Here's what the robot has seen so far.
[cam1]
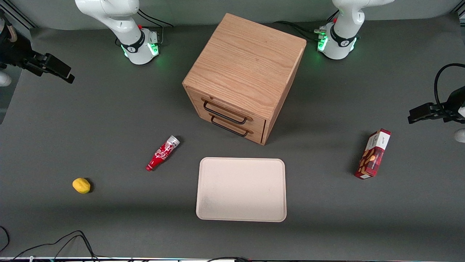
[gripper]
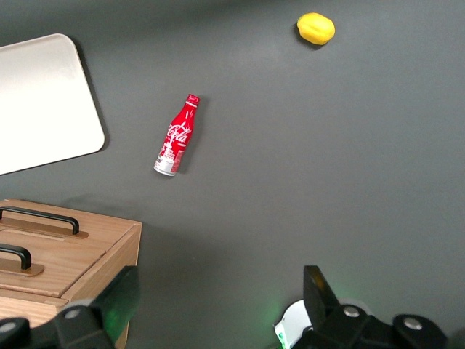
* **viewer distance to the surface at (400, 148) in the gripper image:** 0.650 meters
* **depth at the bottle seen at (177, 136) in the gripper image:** 0.604 meters
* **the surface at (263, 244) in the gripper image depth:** 0.690 meters
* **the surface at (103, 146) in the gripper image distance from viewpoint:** 0.644 meters
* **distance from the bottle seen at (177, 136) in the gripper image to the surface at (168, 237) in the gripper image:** 0.252 meters
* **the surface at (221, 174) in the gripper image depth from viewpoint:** 0.658 meters
